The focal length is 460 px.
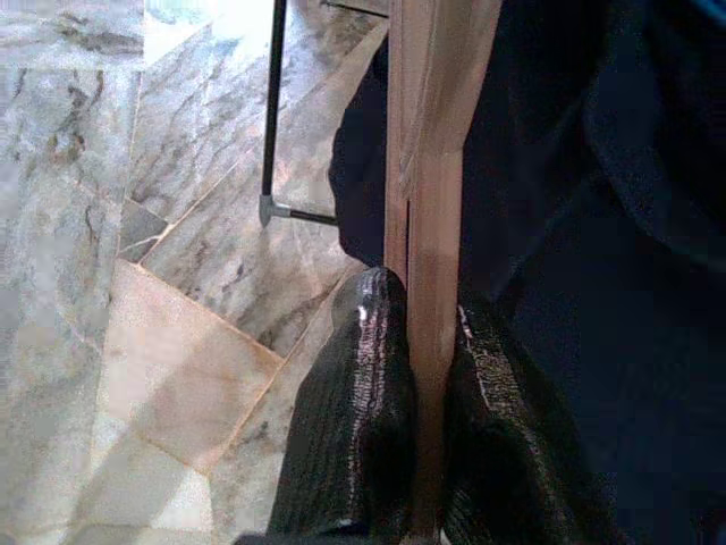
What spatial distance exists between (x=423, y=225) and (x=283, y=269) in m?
0.785

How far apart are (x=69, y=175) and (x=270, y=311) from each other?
0.458 m

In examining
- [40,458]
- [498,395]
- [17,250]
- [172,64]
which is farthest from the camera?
[172,64]

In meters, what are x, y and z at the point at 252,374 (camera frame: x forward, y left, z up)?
(0.748, 0.181, -0.174)

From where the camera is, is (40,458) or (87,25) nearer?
(40,458)

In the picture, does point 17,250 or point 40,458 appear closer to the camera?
point 40,458

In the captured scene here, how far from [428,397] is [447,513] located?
0.057 ft

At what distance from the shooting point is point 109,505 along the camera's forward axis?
638 millimetres

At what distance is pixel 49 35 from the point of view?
0.977 metres

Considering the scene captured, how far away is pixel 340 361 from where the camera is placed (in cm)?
6.5

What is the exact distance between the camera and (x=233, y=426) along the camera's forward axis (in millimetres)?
711

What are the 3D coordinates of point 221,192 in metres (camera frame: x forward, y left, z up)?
(0.882, 0.272, 0.144)

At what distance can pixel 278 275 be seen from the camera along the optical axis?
0.828 metres

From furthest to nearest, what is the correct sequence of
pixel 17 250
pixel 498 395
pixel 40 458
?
pixel 17 250 → pixel 40 458 → pixel 498 395

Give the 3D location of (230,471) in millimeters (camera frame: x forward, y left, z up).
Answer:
(684, 198, -305)

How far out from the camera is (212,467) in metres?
0.682

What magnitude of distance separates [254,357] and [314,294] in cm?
15.1

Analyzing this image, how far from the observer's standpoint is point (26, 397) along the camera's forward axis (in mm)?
678

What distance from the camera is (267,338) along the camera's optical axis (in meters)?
0.777

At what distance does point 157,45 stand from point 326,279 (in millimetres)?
672

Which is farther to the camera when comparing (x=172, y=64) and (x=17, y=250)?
(x=172, y=64)

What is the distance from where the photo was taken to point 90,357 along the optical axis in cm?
71.7

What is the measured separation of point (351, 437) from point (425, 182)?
3.5 cm
